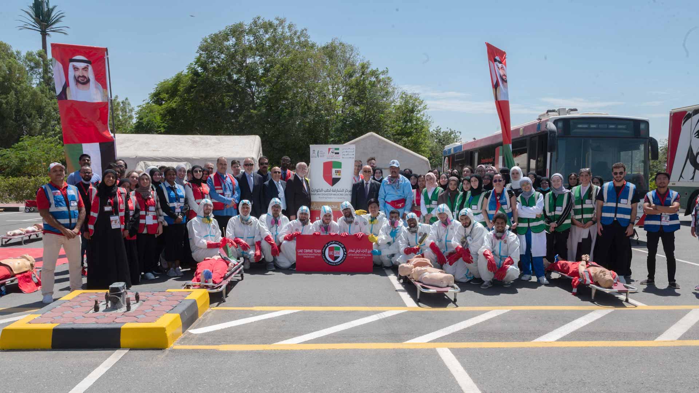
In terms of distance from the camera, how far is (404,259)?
30.7 ft

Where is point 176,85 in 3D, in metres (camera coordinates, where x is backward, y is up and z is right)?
(-42.25, 9.28, -14.48)

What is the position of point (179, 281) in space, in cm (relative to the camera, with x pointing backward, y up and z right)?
(-859, -144, -289)

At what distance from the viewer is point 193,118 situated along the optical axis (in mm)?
37281

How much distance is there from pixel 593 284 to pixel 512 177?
2538 millimetres

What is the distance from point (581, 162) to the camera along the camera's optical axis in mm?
12234

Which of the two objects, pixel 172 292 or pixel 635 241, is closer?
pixel 172 292

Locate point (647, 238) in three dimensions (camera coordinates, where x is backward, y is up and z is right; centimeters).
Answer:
(-822, -68, 484)

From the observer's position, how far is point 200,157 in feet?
61.2

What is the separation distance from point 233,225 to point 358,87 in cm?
2961

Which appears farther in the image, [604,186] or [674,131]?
[674,131]

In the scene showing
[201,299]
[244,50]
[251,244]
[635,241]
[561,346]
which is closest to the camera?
[561,346]

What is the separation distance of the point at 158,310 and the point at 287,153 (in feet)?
98.9

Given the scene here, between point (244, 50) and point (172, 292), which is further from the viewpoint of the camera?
point (244, 50)

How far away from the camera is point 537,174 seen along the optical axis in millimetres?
12320

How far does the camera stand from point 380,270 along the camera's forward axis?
9.72 m

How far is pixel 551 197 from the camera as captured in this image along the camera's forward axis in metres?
9.02

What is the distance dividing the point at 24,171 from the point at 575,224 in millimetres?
32045

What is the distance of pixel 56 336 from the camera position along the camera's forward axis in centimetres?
513

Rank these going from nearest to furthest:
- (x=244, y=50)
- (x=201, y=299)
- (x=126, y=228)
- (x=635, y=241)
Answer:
(x=201, y=299)
(x=126, y=228)
(x=635, y=241)
(x=244, y=50)

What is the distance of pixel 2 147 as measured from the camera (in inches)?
1606

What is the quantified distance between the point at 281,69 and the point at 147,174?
27.7 metres

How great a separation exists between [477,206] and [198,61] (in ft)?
104
